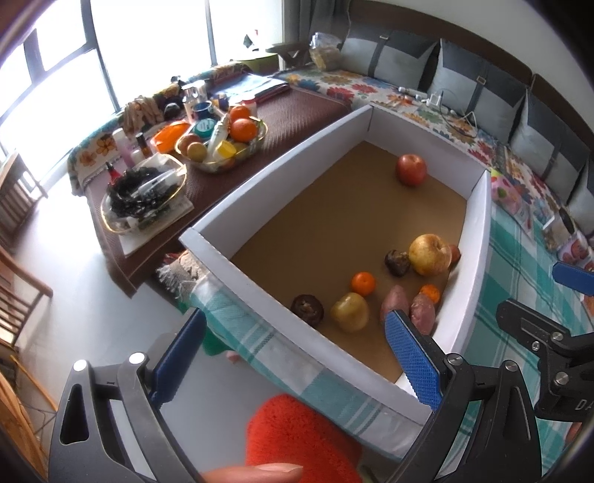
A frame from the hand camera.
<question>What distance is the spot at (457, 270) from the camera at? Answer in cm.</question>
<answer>28.3 centimetres</answer>
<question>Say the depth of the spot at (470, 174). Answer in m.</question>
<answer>0.365 metres</answer>
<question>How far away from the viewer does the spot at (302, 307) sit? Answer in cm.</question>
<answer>26.8 centimetres</answer>
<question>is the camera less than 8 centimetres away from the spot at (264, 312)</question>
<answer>no</answer>
